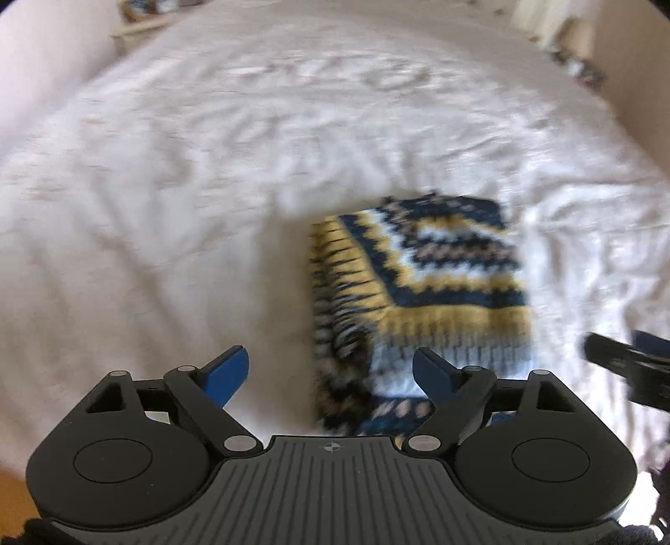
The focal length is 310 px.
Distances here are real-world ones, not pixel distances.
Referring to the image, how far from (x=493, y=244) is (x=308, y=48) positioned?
1.935ft

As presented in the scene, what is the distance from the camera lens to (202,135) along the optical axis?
363 millimetres

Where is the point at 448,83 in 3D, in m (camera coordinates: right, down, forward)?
(0.251, -0.426, 0.552)

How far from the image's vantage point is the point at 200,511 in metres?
0.039

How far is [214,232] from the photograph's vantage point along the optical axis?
30.1 centimetres

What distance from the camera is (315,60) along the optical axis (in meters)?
0.523

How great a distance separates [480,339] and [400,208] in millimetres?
160

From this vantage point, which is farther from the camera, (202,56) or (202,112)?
(202,56)

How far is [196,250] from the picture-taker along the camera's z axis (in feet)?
0.953

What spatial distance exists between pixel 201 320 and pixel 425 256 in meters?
0.220

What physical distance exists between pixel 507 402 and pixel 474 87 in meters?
0.734

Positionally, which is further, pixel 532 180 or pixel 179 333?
pixel 532 180

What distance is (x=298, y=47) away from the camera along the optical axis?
0.560 metres

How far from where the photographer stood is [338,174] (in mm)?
356

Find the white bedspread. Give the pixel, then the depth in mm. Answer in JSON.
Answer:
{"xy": [188, 188], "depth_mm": 317}

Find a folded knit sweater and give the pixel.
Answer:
(423, 285)

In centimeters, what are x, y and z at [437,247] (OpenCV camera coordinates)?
(10.7, -3.2, 30.9)

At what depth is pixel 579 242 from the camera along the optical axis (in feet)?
1.205

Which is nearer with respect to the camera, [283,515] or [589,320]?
[283,515]
